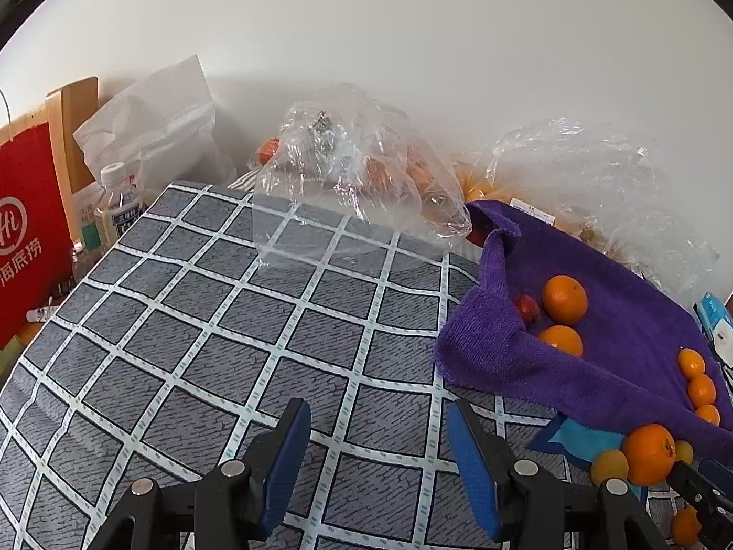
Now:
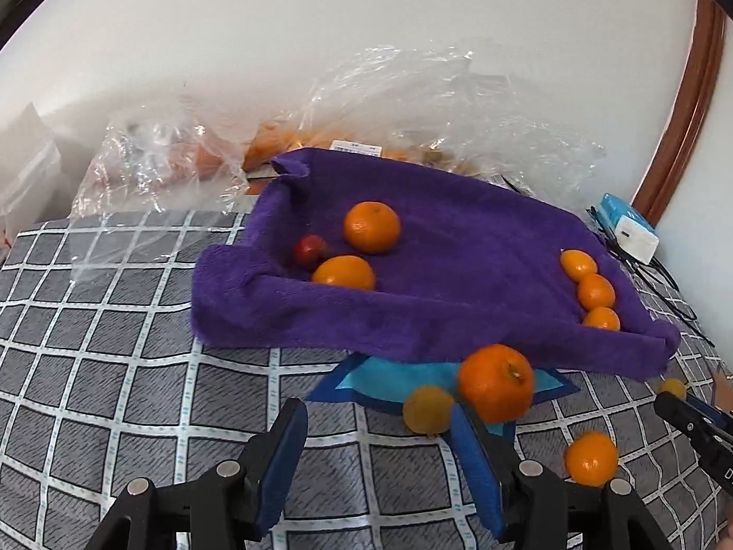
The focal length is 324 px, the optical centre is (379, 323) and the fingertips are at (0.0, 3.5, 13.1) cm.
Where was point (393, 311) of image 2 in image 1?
[599, 385]
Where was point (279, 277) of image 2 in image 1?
[531, 335]
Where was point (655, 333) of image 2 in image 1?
out of view
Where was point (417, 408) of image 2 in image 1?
[604, 469]
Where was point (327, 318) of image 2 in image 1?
[556, 380]
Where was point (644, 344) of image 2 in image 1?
[731, 440]
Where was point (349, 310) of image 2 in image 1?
[574, 378]
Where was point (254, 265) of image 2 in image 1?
[515, 319]
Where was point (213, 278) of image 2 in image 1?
[477, 322]
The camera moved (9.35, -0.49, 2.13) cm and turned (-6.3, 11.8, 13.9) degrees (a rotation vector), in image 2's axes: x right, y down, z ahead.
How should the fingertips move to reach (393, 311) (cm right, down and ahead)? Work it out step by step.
Same point in image 1: (599, 385)
Lens distortion: too large to triangulate
Estimated depth ≈ 15.8 cm
Right of the camera = (x − centre x) × depth ÷ focal length = (393 − 379) × 15.8 ÷ 324 = 0.7 cm
Down from the camera = (y − centre y) × depth ÷ focal length = (311 − 323) × 15.8 ÷ 324 = -0.6 cm
Offset = (right, down, depth) − fingertips = (0.7, -0.6, 15.8) − (0.0, 3.5, 13.1) = (0.7, -4.1, 2.7) cm
If I closed now, would that point be between the fingertips? no
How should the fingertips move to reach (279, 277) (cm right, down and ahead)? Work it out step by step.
Same point in image 1: (531, 335)
Lens distortion: too large to triangulate
Estimated depth ≈ 15.7 cm
Right of the camera ≈ -5.1 cm
Down from the camera ≈ -2.4 cm
Offset = (right, down, depth) − fingertips = (-5.1, -2.4, 15.7) − (0.0, 3.5, 13.1) = (-5.1, -5.9, 2.6) cm
If I closed now, would that point be between the fingertips? no
